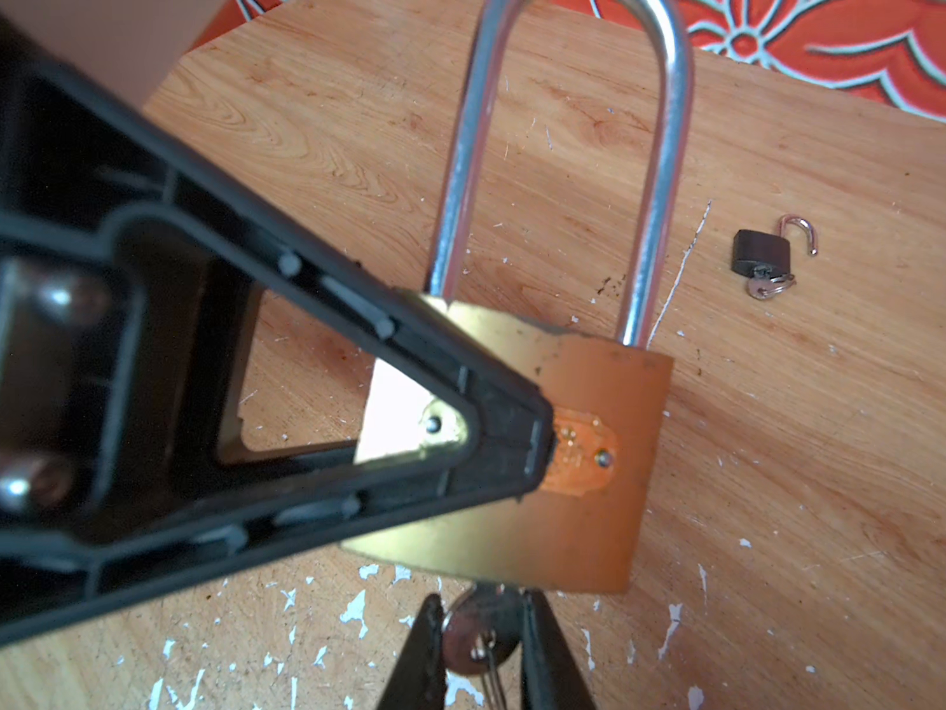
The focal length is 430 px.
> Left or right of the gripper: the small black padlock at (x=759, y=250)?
Right.
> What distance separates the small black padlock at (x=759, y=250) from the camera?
About 270 millimetres.
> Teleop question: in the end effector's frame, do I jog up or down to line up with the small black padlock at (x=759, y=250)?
Up.
